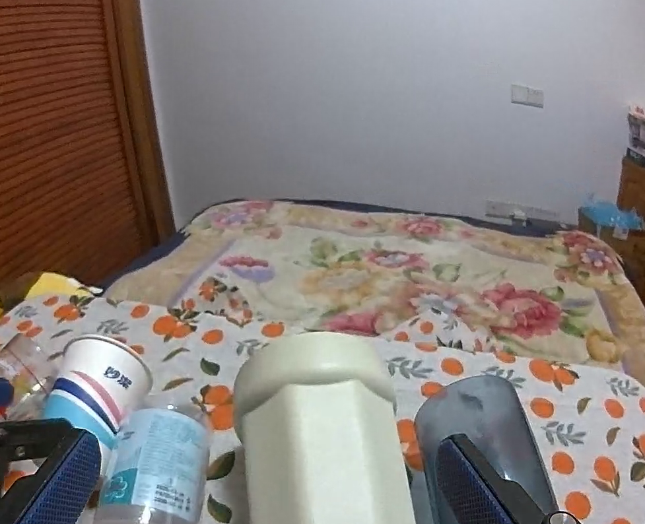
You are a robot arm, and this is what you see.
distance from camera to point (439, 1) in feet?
about 5.2 feet

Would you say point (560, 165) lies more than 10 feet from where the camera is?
no

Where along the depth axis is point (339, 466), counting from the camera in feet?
about 0.5 feet

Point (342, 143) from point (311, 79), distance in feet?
about 1.2 feet

